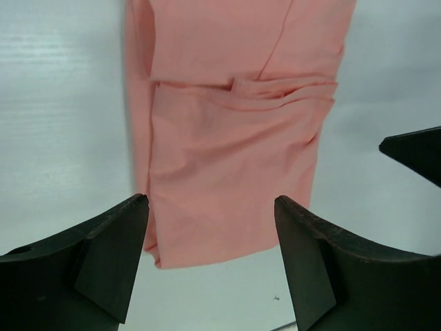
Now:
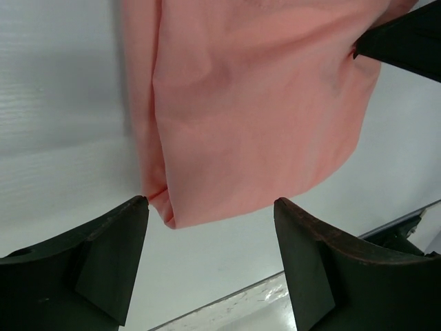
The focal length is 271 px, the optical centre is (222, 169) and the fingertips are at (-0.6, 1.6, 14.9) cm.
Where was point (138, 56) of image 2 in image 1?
[139, 153]
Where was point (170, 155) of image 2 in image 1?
[160, 217]
